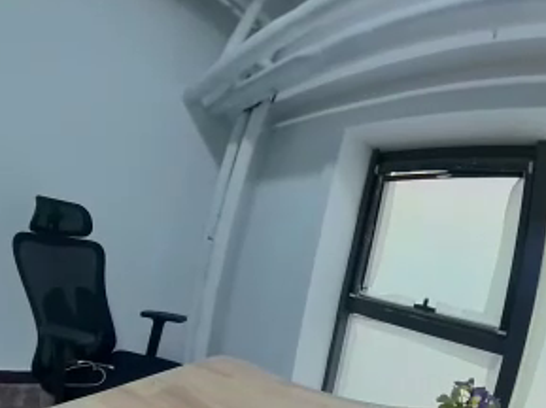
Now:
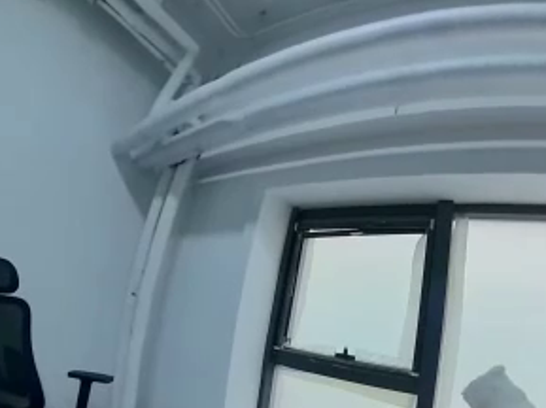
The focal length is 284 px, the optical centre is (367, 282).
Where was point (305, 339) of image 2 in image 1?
[383, 287]
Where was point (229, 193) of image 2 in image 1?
[307, 135]
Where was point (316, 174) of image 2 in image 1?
[401, 110]
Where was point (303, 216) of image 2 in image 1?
[384, 158]
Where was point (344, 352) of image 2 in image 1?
[424, 303]
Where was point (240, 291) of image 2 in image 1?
[318, 234]
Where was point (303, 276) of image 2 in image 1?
[383, 221]
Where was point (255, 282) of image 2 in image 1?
[334, 225]
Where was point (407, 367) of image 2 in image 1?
[493, 324]
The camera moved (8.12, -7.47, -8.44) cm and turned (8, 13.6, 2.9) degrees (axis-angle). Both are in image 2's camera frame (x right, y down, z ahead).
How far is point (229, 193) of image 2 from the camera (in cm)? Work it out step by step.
Match in image 1: (307, 135)
Lens distortion: too large to triangulate
Estimated depth ≈ 160.8 cm
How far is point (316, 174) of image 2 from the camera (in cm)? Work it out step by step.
Match in image 1: (401, 110)
Lens distortion: too large to triangulate
Estimated depth ≈ 136.8 cm
